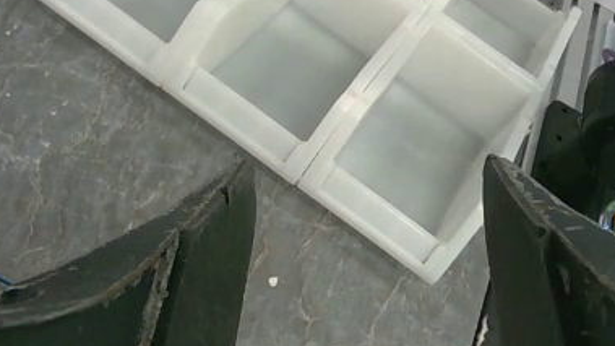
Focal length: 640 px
How far does the tray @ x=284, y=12 lie from the point of view of this shot? Report lengths in mm. Roughly is fine. -> 578 millimeters
L/R offset to the tray from the tips? Report lengths in mm. Roughly is fine. -> left: 79 millimeters
